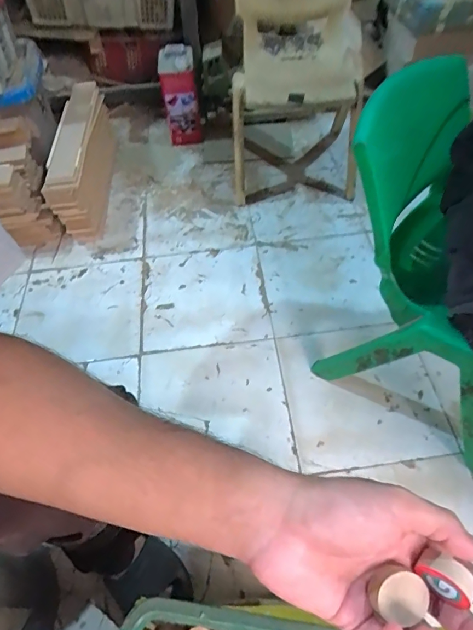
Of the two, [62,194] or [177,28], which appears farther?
[177,28]

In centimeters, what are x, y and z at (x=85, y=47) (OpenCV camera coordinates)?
(-52.1, -92.4, 143.8)

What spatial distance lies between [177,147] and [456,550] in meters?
1.426

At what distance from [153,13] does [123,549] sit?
1459 mm

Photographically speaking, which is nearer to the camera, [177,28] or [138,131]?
[177,28]

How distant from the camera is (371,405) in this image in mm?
844

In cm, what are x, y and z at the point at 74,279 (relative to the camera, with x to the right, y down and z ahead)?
(-41.8, -9.1, 108.9)

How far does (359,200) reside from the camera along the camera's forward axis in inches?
46.87

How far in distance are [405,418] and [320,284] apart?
1.234 feet

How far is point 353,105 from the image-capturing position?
1.030 meters

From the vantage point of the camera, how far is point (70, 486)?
0.243 m

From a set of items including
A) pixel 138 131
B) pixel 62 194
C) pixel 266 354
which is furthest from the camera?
pixel 138 131

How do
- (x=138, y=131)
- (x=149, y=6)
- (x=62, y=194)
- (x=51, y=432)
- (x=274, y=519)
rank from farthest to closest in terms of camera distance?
(x=138, y=131)
(x=149, y=6)
(x=62, y=194)
(x=51, y=432)
(x=274, y=519)

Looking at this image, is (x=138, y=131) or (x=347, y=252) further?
(x=138, y=131)

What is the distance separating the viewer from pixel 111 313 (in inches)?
40.19

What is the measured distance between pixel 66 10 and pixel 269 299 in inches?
43.05

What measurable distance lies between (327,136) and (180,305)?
31.65 inches

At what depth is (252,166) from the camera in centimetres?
128.7

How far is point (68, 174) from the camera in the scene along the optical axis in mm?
1006

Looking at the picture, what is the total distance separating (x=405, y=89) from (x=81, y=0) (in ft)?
3.769

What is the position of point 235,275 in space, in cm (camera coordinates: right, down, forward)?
(-0.3, -10.2, 106.5)

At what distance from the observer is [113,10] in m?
1.276

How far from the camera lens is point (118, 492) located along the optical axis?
23.8 cm
